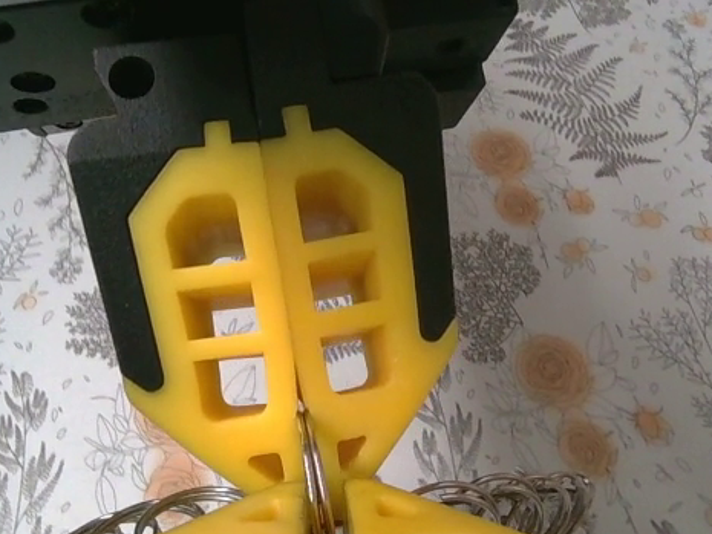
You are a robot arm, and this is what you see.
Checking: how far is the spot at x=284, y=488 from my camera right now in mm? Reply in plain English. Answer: Maybe 84 millimetres.
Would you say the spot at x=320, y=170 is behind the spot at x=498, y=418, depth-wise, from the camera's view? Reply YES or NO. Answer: NO
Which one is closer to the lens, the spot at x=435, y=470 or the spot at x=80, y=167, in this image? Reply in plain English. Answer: The spot at x=80, y=167 sits closer.
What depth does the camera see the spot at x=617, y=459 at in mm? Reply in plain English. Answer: The depth is 299 millimetres.
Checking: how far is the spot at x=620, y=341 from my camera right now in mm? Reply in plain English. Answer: Close to 332 millimetres.
